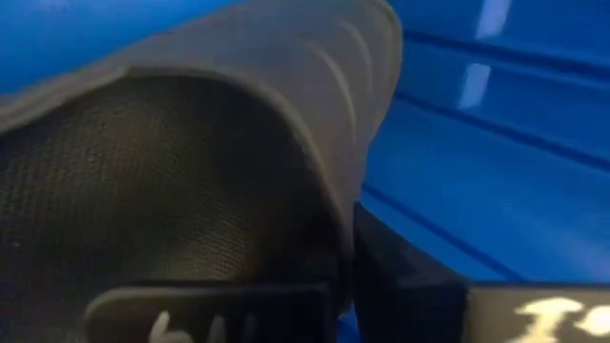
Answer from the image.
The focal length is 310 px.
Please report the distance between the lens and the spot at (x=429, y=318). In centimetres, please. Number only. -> 4.2
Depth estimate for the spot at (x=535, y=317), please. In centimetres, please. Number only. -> 3.4
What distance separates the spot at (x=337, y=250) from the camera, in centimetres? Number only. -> 8.7
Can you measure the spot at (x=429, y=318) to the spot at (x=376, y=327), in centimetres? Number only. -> 2.5
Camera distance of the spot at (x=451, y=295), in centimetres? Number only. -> 3.4
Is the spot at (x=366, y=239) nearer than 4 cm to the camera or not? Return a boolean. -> false
